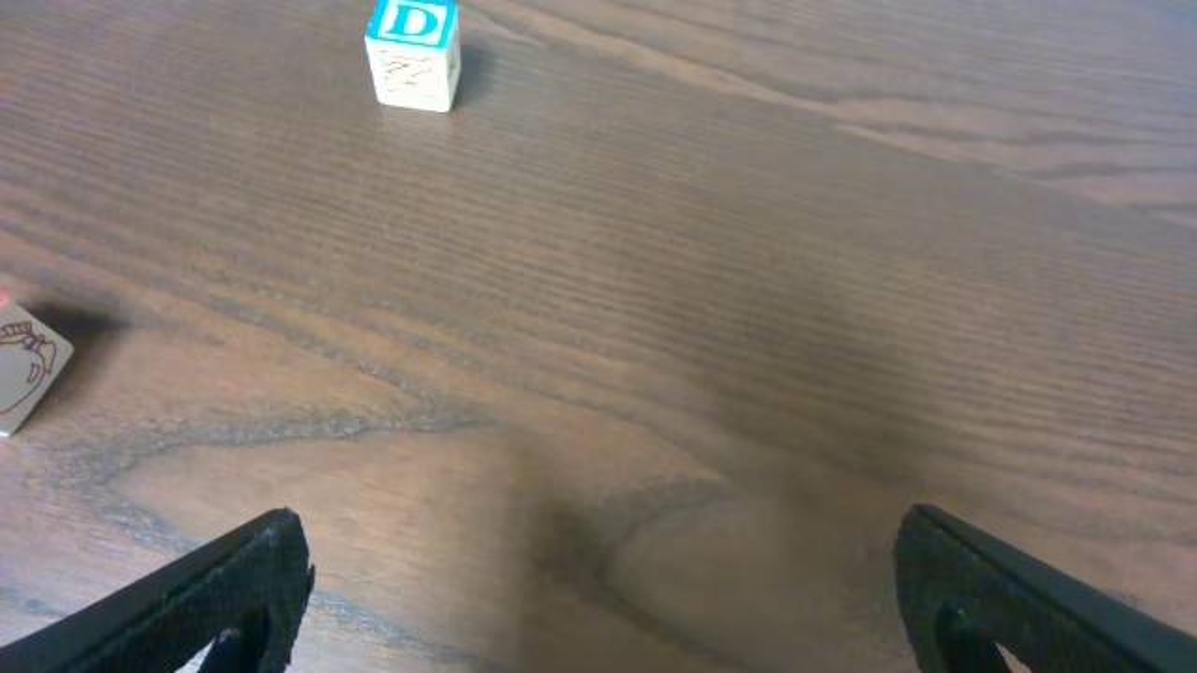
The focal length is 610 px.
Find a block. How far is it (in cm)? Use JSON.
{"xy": [414, 34], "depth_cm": 22.3}
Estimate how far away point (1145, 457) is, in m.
0.217
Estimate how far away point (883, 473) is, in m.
0.200
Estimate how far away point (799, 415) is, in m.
0.206
